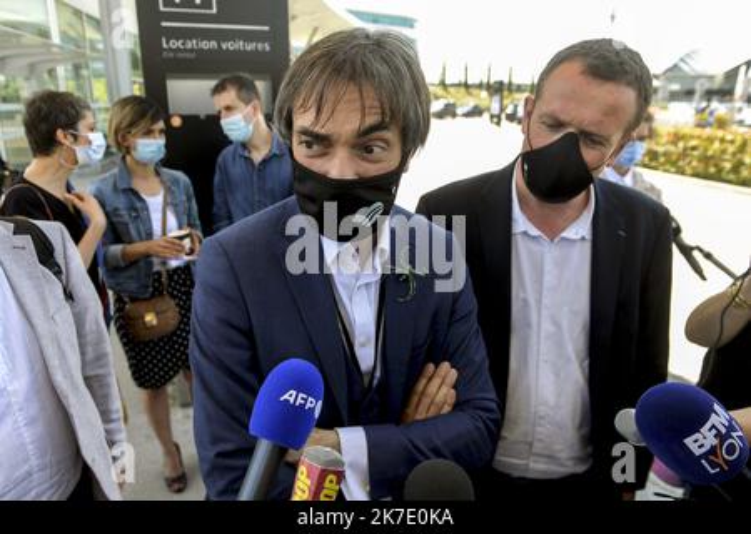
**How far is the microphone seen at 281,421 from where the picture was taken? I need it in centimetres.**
76.4

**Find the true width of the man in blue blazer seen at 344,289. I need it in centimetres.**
44.2

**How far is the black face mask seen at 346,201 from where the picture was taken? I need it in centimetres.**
111.0

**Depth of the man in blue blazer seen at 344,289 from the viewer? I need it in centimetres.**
113.5

